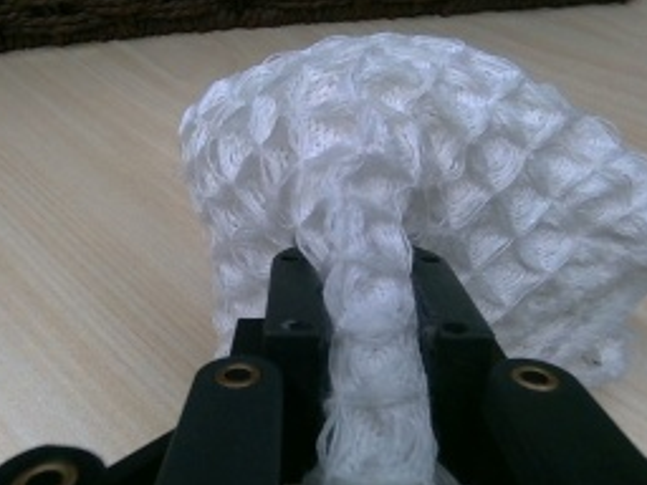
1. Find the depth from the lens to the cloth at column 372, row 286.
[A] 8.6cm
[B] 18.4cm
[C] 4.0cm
A
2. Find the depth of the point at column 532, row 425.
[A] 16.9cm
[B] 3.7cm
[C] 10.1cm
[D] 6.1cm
D
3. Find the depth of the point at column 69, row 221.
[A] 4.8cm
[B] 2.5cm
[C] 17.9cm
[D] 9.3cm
C
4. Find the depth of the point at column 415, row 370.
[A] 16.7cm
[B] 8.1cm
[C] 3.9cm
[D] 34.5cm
B
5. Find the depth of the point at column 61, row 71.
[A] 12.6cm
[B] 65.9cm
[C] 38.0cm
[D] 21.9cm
D
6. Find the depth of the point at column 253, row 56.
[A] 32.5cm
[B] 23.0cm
B
